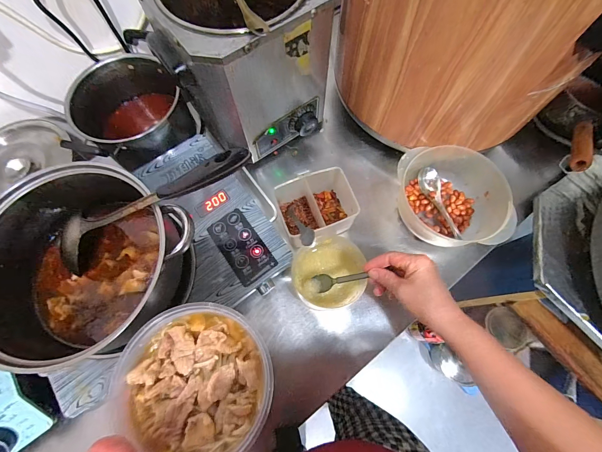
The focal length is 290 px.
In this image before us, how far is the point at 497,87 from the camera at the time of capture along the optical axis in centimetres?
36.4

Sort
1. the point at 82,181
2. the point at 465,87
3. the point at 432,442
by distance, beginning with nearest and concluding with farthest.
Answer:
the point at 465,87 < the point at 82,181 < the point at 432,442

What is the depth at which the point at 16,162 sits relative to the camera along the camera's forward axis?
44.9cm

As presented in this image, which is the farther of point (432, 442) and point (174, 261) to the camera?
point (432, 442)

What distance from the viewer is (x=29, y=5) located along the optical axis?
41.8 centimetres

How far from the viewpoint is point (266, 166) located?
57.7cm

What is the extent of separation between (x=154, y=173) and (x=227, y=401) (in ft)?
1.231

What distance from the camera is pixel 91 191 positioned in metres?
0.446

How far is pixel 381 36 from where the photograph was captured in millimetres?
376

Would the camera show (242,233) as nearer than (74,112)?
Yes

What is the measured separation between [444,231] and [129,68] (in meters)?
0.640

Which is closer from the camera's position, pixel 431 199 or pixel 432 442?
pixel 431 199

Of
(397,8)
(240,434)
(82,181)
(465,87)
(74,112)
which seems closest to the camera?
(240,434)

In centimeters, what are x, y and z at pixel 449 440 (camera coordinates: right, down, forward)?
(57.0, 82.6, 113.2)

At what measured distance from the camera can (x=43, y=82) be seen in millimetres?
484

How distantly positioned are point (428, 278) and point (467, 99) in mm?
242

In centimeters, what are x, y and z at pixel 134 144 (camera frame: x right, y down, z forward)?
(-27.8, -13.5, 49.0)

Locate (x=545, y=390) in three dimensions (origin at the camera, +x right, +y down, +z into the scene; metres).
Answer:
(0.240, 0.162, 0.289)

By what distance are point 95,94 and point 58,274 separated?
32.3cm

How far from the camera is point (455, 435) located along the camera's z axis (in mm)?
1116

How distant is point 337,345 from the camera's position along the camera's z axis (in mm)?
454

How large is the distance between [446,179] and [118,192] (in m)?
0.567

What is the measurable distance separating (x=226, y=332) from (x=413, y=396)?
1231mm
